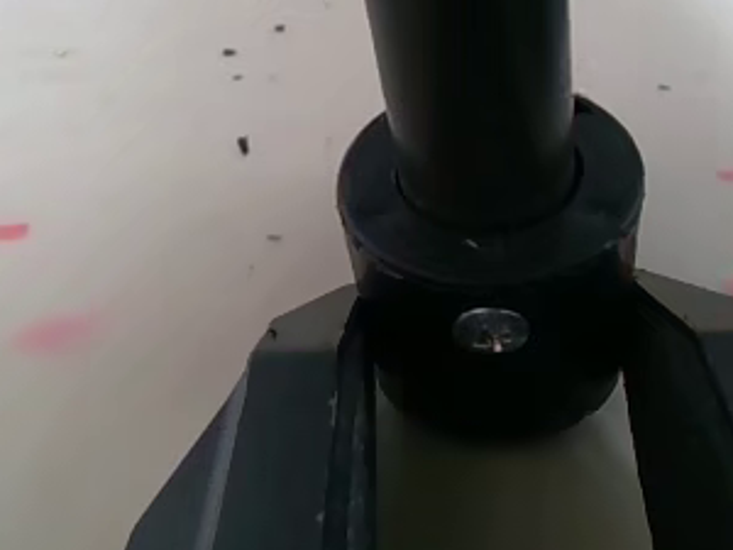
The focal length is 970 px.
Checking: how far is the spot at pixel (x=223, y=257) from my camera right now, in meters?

Looks like 0.12 meters.

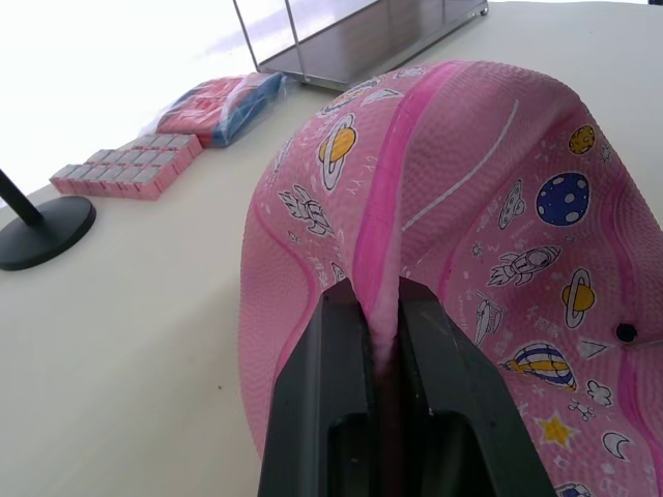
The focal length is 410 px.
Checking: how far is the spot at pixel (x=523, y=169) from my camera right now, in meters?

Looks like 0.14 meters.

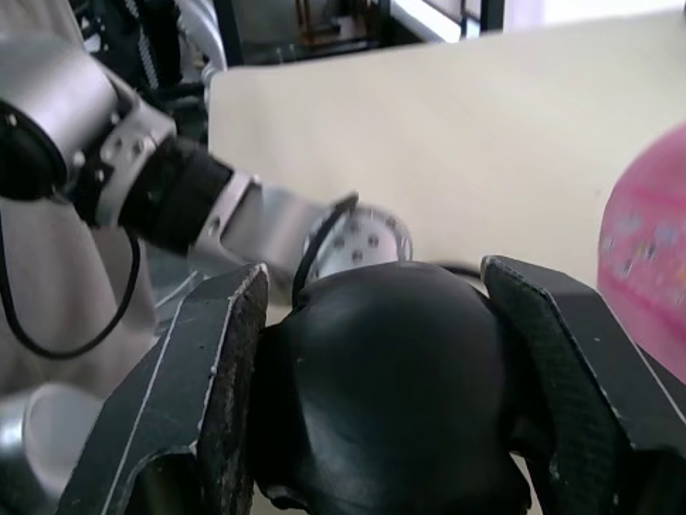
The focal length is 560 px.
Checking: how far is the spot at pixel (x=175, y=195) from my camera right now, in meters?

Looks like 0.30 meters.

